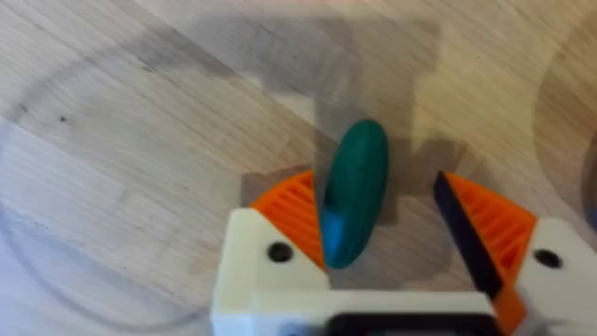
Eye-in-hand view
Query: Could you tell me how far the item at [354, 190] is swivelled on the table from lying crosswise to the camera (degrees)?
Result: 81
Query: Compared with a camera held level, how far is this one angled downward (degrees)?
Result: 76
